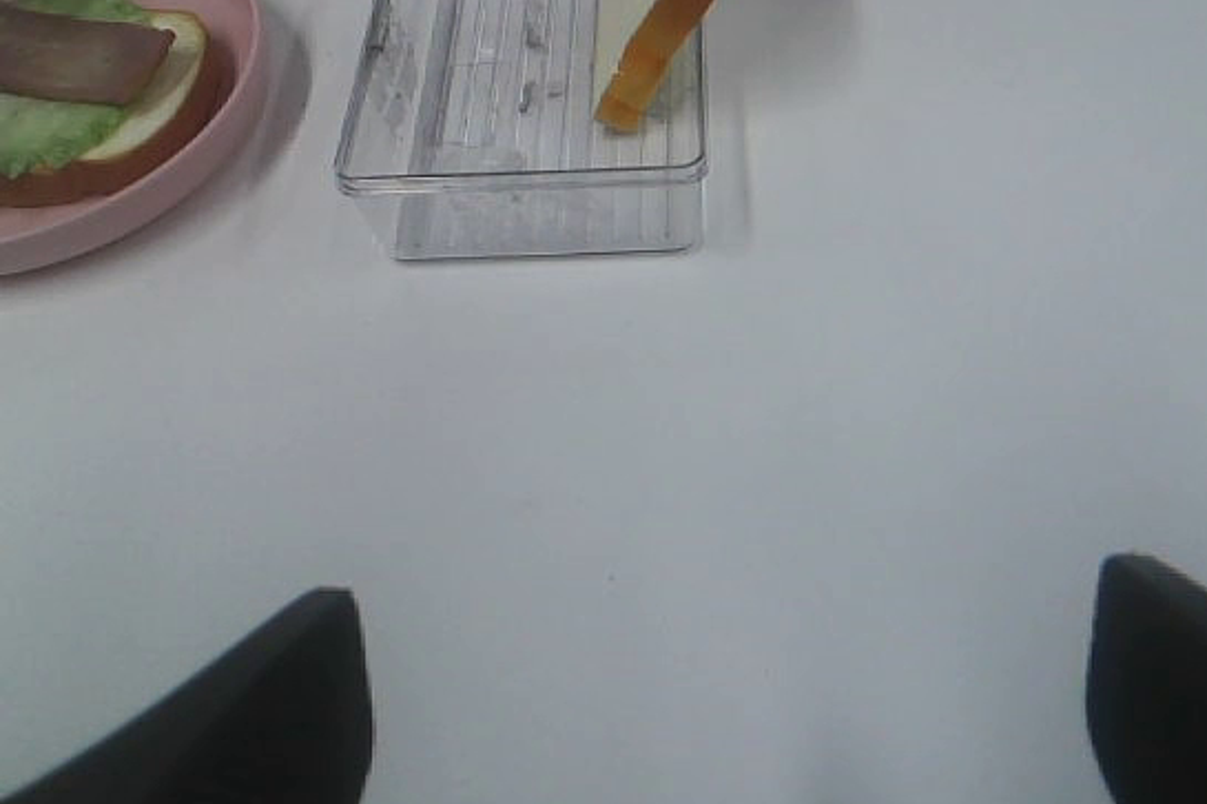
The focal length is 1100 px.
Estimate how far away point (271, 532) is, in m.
0.367
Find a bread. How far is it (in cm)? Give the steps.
Pixel: (169, 114)
Opposite edges: (52, 204), (208, 38)
Size in the image = sqrt((208 - 52)**2 + (204 - 38)**2) = 228 px
Real size ~ 9.4 cm
Distance from the camera = focal length * real size / size in the image = 1100 * 9.4 / 228 = 45.4 cm
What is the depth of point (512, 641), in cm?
34.4
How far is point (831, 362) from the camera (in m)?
0.400
